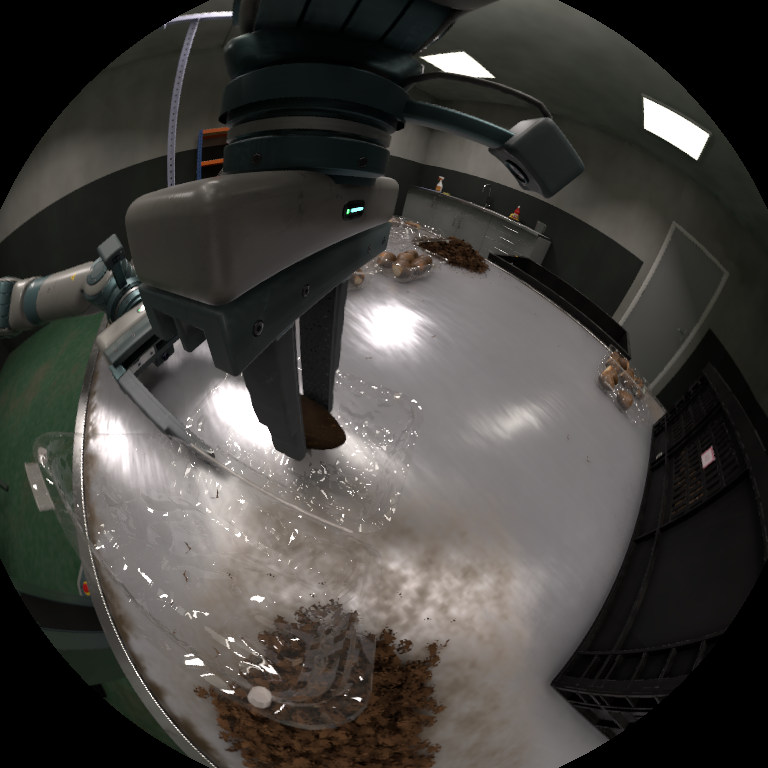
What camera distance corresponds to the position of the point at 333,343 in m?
0.158

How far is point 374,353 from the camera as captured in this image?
0.323 m

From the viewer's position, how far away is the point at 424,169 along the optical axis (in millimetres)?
3183

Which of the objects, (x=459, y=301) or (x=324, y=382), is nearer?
(x=324, y=382)

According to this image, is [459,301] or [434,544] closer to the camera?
[434,544]

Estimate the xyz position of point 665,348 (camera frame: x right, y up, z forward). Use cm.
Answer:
(326.8, 41.2, 161.0)

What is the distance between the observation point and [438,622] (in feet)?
0.430

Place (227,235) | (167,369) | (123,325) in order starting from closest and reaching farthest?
(227,235) < (123,325) < (167,369)

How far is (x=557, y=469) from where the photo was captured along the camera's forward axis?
249 mm

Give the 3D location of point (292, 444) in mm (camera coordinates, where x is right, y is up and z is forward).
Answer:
(-61, -40, 158)

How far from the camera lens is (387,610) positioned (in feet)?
0.444

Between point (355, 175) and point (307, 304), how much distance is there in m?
0.047

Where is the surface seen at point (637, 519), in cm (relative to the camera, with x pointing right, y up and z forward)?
(36.3, -19.4, 19.4)

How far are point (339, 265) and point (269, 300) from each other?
0.043 metres

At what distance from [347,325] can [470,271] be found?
0.486 metres

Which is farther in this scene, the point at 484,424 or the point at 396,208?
the point at 396,208

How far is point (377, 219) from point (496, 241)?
314.8 cm

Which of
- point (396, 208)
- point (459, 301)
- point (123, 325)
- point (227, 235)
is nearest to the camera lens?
point (227, 235)

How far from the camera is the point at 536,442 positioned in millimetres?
272

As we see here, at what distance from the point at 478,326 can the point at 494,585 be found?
0.399 meters

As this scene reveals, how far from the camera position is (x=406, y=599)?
0.143 meters

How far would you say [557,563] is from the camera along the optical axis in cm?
16.8

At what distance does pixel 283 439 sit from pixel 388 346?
0.214m
